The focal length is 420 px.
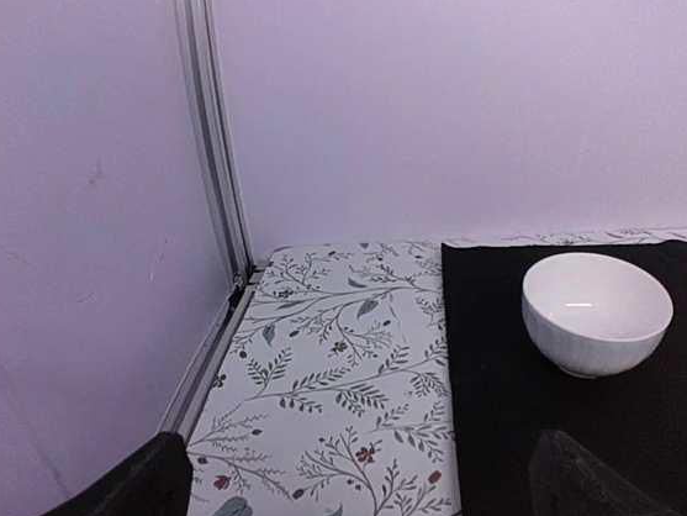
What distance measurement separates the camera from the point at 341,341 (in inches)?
14.10

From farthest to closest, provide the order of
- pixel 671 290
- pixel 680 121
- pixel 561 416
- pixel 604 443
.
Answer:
pixel 680 121, pixel 671 290, pixel 561 416, pixel 604 443

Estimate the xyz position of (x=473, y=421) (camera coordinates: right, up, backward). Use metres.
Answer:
(0.087, -0.111, -0.261)

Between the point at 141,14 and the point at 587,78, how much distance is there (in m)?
0.473

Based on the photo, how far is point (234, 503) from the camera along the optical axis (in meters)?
0.226

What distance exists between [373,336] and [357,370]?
43mm

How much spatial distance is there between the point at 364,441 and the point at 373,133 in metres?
0.326

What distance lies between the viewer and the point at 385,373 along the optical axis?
31.8cm

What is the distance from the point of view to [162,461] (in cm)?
8.3

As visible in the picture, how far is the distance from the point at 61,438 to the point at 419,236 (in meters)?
0.430

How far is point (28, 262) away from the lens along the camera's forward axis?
0.207 metres

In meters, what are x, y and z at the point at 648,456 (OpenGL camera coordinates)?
(0.197, -0.132, -0.203)

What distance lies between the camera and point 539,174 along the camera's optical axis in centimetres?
45.7

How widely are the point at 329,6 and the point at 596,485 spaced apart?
45.8 cm

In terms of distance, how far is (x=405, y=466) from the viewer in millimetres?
241

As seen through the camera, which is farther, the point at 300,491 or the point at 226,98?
the point at 226,98

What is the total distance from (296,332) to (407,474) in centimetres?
17.6

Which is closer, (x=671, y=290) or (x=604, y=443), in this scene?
(x=604, y=443)

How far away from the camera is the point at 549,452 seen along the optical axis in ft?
0.275

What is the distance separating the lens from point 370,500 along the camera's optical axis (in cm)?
22.2

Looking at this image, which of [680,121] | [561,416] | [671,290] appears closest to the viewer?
[561,416]

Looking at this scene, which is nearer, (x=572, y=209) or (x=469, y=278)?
(x=469, y=278)

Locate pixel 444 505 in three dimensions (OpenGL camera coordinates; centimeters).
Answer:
(5.8, -14.4, -21.1)
